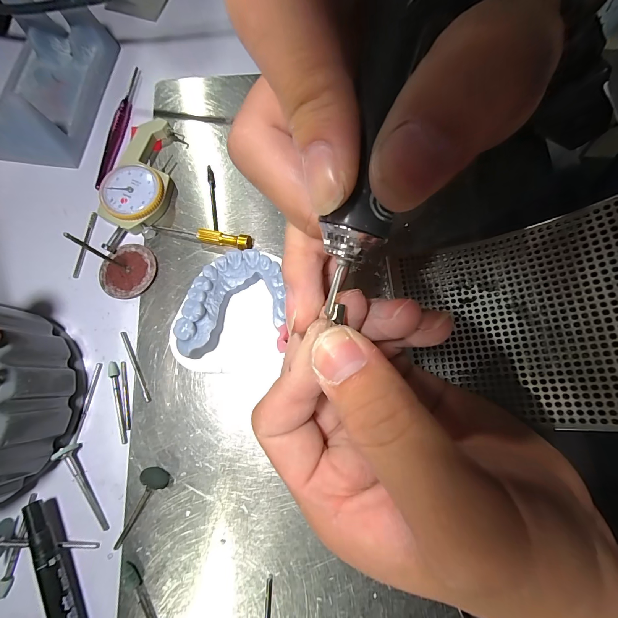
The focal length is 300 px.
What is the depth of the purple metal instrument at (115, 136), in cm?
20.6
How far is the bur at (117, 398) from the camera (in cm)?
16.5
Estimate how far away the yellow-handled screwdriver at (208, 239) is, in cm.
18.3
